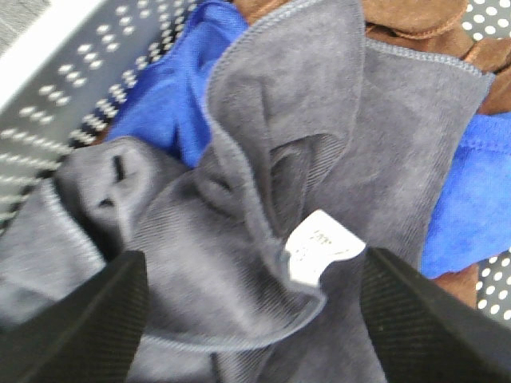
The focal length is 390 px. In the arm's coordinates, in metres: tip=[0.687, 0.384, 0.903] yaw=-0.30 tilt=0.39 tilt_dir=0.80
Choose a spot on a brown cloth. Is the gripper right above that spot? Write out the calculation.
Brown cloth: at (416, 15)
Spot straight below the gripper: (228, 242)
Offset right in the image ≈ 0.113 m
Offset up in the image ≈ 0.124 m
Image right, in the arm's axes = (cos(yaw), sin(yaw)) = (cos(-0.30), sin(-0.30)) = (0.955, -0.296)
Image up, in the arm's axes = (-sin(yaw), cos(yaw)) = (0.296, 0.955)
Move = offset right × image right + offset up × image up = 0.113 × (0.955, -0.296) + 0.124 × (0.296, 0.955) = (0.145, 0.085) m
Goal = tip + move = (0.687, 0.384) + (0.145, 0.085) = (0.832, 0.469) m
Length of the move = √(0.145² + 0.085²) = 0.168 m
Lined up (within 0.02 m)? 0.168 ≥ 0.02, so no
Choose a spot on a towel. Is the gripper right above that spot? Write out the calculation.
Towel: at (359, 144)
Spot straight below the gripper: (228, 242)
Offset right in the image ≈ 0.077 m
Offset up in the image ≈ 0.048 m
Image right, in the arm's axes = (cos(yaw), sin(yaw)) = (cos(-0.30), sin(-0.30)) = (0.955, -0.296)
Image up, in the arm's axes = (-sin(yaw), cos(yaw)) = (0.296, 0.955)
Move = offset right × image right + offset up × image up = 0.077 × (0.955, -0.296) + 0.048 × (0.296, 0.955) = (0.088, 0.023) m
Goal = tip + move = (0.687, 0.384) + (0.088, 0.023) = (0.775, 0.407) m
Length of the move = √(0.088² + 0.023²) = 0.091 m
Lined up (within 0.02 m)? 0.091 ≥ 0.02, so no
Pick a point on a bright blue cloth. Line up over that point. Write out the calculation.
Bright blue cloth: at (168, 96)
Spot straight below the gripper: (228, 242)
Offset right in the image ≈ -0.028 m
Offset up in the image ≈ 0.073 m
Image right, in the arm's axes = (cos(yaw), sin(yaw)) = (cos(-0.30), sin(-0.30)) = (0.955, -0.296)
Image up, in the arm's axes = (-sin(yaw), cos(yaw)) = (0.296, 0.955)
Move = offset right × image right + offset up × image up = -0.028 × (0.955, -0.296) + 0.073 × (0.296, 0.955) = (-0.005, 0.078) m
Goal = tip + move = (0.687, 0.384) + (-0.005, 0.078) = (0.682, 0.462) m
Length of the move = √((-0.005)² + 0.078²) = 0.078 m
Lined up before moving (within 0.02 m)? 0.078 ≥ 0.02, so no
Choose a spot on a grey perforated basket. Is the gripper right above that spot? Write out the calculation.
Grey perforated basket: at (47, 88)
Spot straight below the gripper: (228, 242)
Offset right in the image ≈ -0.069 m
Offset up in the image ≈ 0.061 m
Image right, in the arm's axes = (cos(yaw), sin(yaw)) = (cos(-0.30), sin(-0.30)) = (0.955, -0.296)
Image up, in the arm's axes = (-sin(yaw), cos(yaw)) = (0.296, 0.955)
Move = offset right × image right + offset up × image up = -0.069 × (0.955, -0.296) + 0.061 × (0.296, 0.955) = (-0.048, 0.079) m
Goal = tip + move = (0.687, 0.384) + (-0.048, 0.079) = (0.639, 0.463) m
Length of the move = √((-0.048)² + 0.079²) = 0.092 m
Lined up (within 0.02 m)? 0.092 ≥ 0.02, so no
